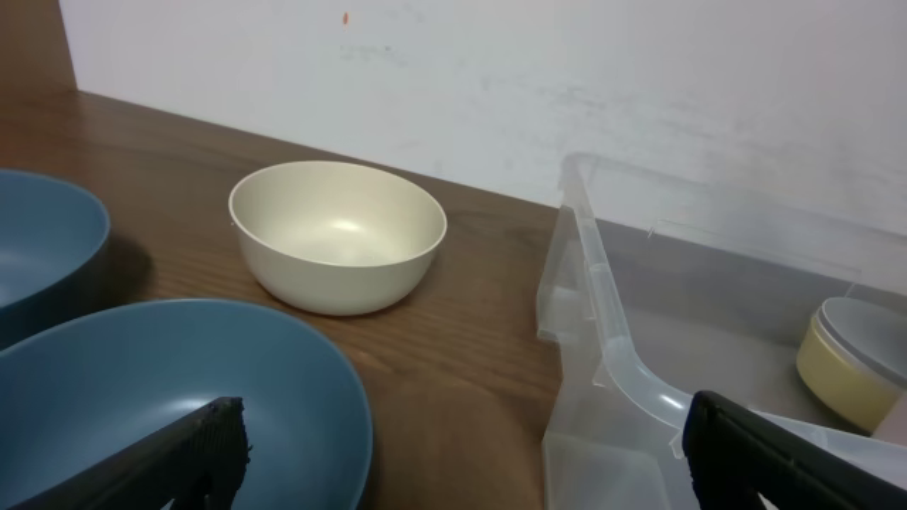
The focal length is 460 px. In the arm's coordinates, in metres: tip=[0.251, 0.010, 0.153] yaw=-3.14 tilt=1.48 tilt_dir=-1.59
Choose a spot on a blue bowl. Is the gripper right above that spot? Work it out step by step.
Blue bowl: pixel (111, 374)
Spot straight below the gripper: below the image
Offset right in the image: about -0.150 m
Offset up in the image: about 0.102 m
Image right, in the arm's axes = (cos(yaw), sin(yaw)) = (cos(-3.14), sin(-3.14)) = (-1.000, -0.002)
Image up, in the arm's axes = (-sin(yaw), cos(yaw)) = (0.002, -1.000)
Move = offset right * image right + offset up * image up = -0.150 * (-1.000, -0.002) + 0.102 * (0.002, -1.000) = (0.150, -0.102) m
New position = tip + move = (0.251, 0.010) + (0.150, -0.102) = (0.401, -0.092) m
Distance to move = sqrt(0.150^2 + (-0.102)^2) = 0.181 m
Lined up (within 0.02 m)? 0.181 >= 0.02, so no
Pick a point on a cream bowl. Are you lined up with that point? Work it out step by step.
Cream bowl: pixel (342, 227)
Spot straight below the gripper: below the image
Offset right in the image: about -0.078 m
Offset up in the image: about 0.330 m
Image right, in the arm's axes = (cos(yaw), sin(yaw)) = (cos(-3.14), sin(-3.14)) = (-1.000, -0.002)
Image up, in the arm's axes = (-sin(yaw), cos(yaw)) = (0.002, -1.000)
Move = offset right * image right + offset up * image up = -0.078 * (-1.000, -0.002) + 0.330 * (0.002, -1.000) = (0.079, -0.330) m
New position = tip + move = (0.251, 0.010) + (0.079, -0.330) = (0.330, -0.320) m
Distance to move = sqrt(0.079^2 + (-0.330)^2) = 0.339 m
Lined up (within 0.02 m)? 0.339 >= 0.02, so no
